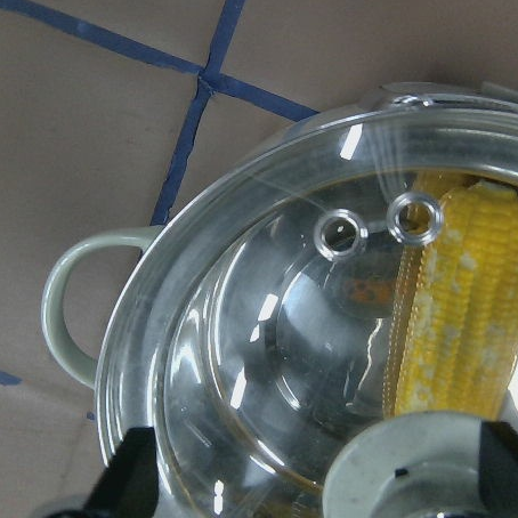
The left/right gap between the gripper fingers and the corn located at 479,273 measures 2.8 in right.
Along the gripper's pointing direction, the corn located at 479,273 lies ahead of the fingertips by 2.4 in.
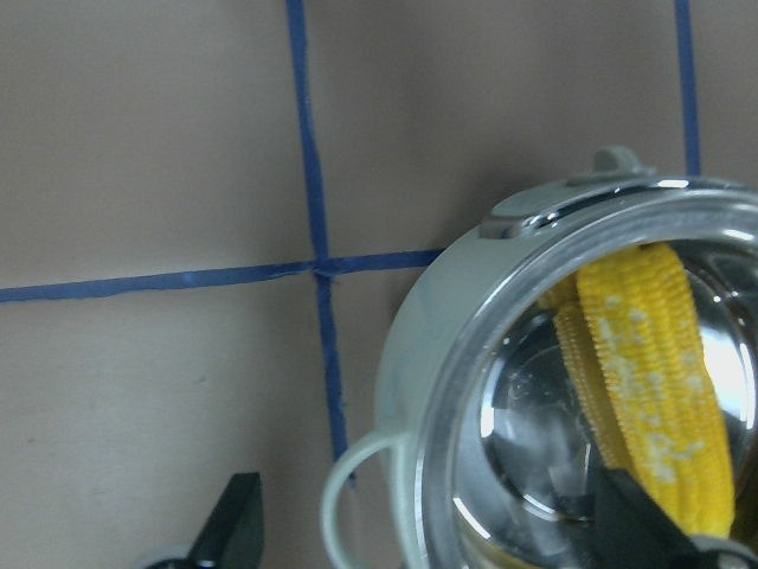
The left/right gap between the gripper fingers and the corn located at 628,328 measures 4.1 in right.
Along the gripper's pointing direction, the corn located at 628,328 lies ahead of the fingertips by 4.1 in.
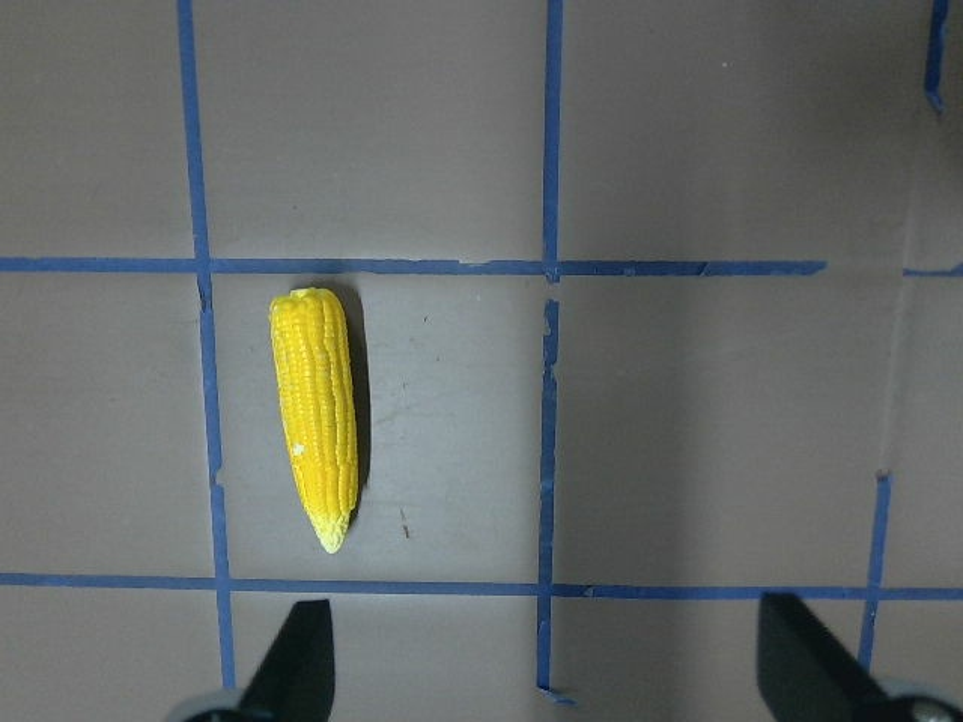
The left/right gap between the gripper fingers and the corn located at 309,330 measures 5.0 in left.
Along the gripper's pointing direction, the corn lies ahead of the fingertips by 11.5 in.
